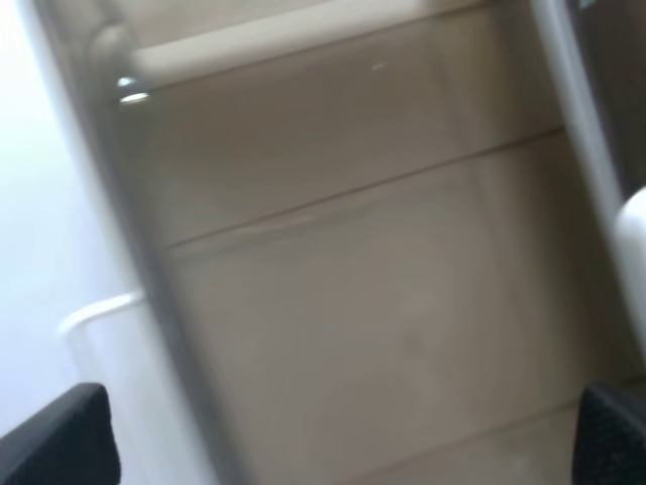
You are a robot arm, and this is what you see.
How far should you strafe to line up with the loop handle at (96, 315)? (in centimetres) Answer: 10 centimetres left
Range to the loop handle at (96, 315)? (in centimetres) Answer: roughly 27 centimetres
